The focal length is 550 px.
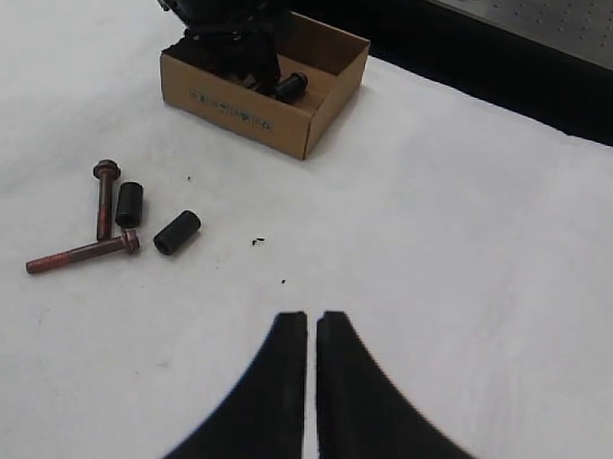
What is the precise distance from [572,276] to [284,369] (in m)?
0.42

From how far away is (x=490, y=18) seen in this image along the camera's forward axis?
0.58 metres

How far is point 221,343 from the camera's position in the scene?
1.194 ft

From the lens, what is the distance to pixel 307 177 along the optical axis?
0.47 m

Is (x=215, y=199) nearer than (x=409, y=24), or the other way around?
(x=215, y=199)

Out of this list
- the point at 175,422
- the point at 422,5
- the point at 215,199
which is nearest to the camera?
the point at 175,422

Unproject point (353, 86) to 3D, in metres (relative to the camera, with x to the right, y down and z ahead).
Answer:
(0.047, -0.145, 0.546)

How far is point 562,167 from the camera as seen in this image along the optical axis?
53.1 centimetres

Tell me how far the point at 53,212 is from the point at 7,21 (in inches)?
10.40

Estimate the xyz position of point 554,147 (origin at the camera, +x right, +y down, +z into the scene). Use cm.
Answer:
(24.9, -8.2, 54.8)

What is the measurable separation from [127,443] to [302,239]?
0.18m

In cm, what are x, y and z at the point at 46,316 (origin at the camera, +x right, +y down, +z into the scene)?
(-16.5, 5.5, 35.8)

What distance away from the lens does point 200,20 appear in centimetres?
44.1

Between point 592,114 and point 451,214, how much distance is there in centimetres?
24.1

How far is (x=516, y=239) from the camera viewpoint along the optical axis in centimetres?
46.3

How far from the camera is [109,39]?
0.56 m

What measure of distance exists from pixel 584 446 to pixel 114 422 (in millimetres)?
288

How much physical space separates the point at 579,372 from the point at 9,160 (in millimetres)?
453

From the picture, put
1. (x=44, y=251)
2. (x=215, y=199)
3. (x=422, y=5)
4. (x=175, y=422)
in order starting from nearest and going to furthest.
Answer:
1. (x=175, y=422)
2. (x=44, y=251)
3. (x=215, y=199)
4. (x=422, y=5)

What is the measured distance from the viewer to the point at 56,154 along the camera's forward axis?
1.466 ft

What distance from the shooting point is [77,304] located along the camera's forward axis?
36.6 cm

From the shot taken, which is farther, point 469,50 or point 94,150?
point 469,50

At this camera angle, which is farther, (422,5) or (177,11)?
(422,5)
